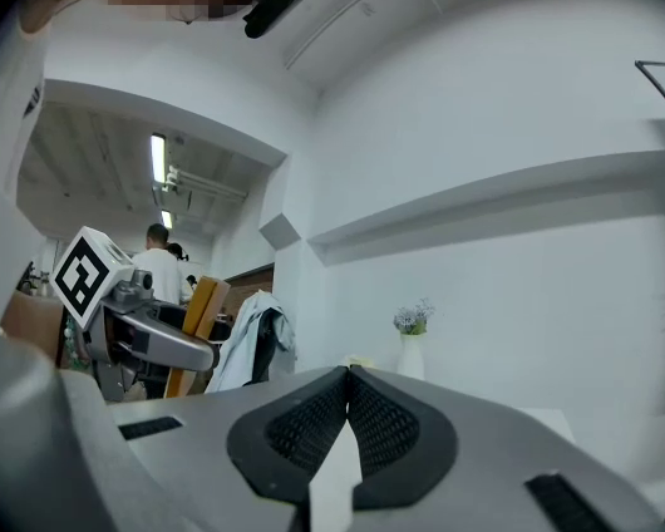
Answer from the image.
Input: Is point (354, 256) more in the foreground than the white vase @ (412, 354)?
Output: no
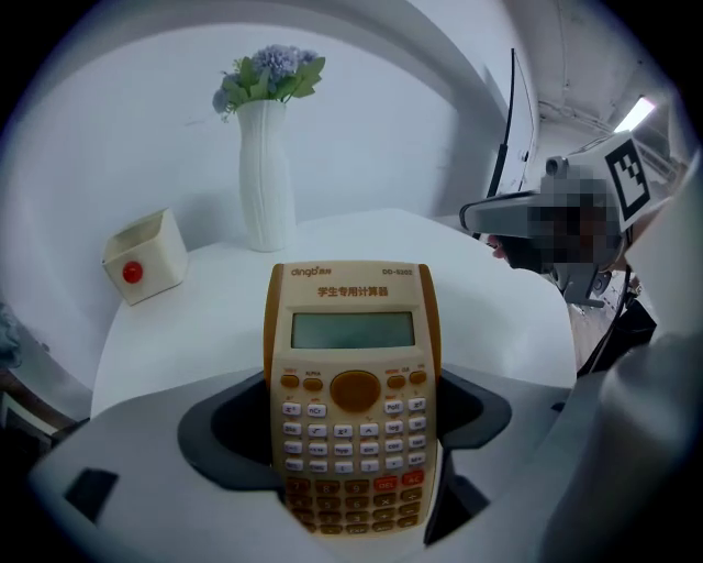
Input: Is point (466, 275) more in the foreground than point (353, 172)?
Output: yes
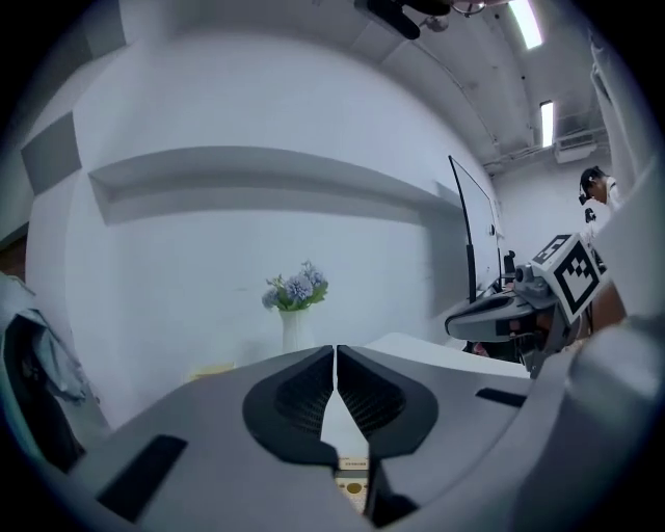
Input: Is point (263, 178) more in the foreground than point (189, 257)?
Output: no
